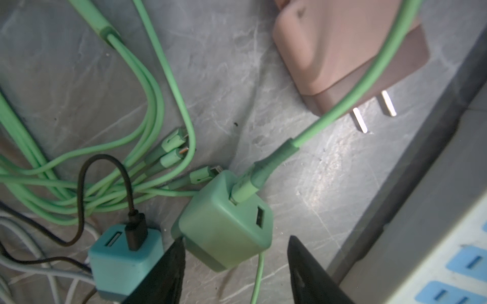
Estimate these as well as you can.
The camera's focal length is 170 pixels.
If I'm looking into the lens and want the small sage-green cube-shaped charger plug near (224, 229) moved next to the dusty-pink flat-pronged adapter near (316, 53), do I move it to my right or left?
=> left
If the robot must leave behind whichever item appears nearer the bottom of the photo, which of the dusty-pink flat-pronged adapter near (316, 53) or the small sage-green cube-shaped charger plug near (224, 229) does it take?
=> the dusty-pink flat-pronged adapter
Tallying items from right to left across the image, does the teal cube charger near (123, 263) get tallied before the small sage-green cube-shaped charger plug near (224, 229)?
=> no
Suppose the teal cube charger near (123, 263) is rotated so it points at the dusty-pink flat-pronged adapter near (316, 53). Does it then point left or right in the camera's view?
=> right
